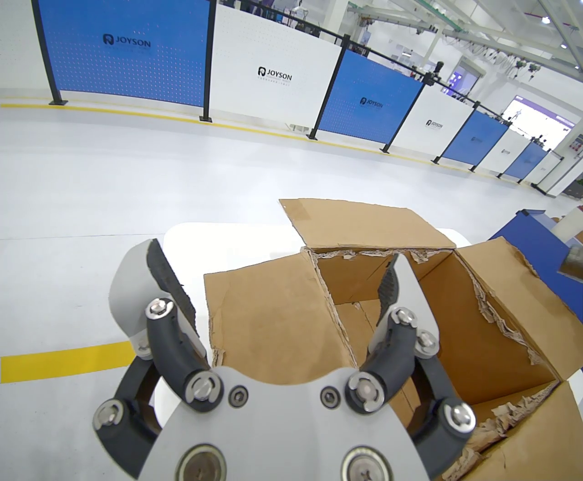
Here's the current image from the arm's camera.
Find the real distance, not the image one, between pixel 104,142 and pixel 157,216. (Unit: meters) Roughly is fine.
Close to 1.00 meters.
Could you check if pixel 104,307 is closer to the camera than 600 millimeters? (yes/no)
No.
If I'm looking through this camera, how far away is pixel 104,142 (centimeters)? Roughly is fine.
I'd estimate 167 centimeters.
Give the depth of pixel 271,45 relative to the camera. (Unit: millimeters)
Roughly 2203 millimeters from the viewpoint.
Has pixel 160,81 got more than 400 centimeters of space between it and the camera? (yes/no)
No.
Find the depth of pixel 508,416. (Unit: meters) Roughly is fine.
The depth is 0.20 meters.
